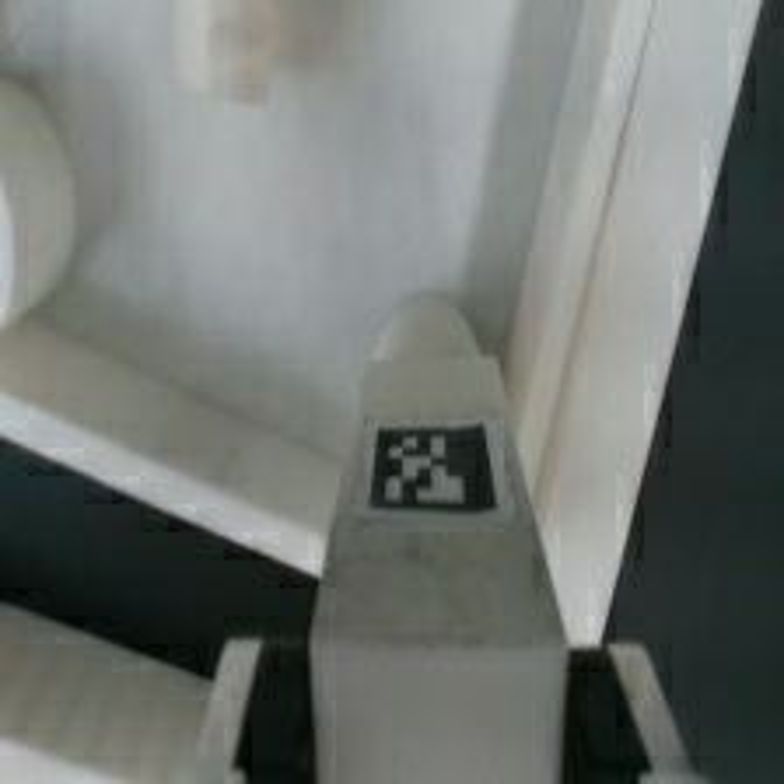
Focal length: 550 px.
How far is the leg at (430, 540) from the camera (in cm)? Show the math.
Actual size: about 2.8 cm
Edges: (330, 540), (537, 540)
Size in the image = 537 - 330 = 207 px
Distance = focal length * actual size / size in the image = 550 * 2.8 / 207 = 7.4 cm
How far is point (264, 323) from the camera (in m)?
0.15
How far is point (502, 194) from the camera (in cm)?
14.4
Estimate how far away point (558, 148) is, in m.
0.14
